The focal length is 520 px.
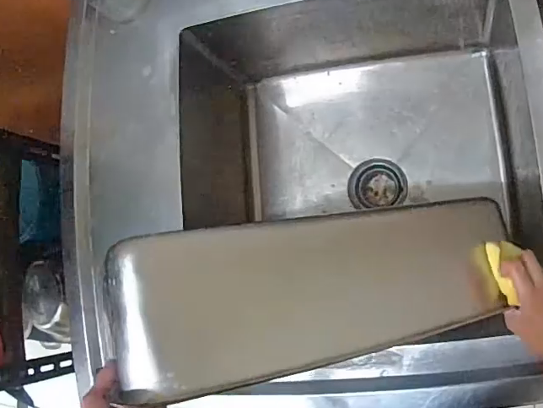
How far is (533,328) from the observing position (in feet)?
1.685

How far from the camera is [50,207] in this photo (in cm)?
80.5

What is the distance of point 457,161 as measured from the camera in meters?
0.913

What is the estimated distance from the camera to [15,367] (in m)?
0.709

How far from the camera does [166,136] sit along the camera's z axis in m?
0.766

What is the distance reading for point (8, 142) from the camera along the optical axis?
0.774 m

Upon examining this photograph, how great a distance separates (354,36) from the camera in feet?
2.926

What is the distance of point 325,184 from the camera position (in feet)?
3.303

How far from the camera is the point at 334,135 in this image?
0.997 meters
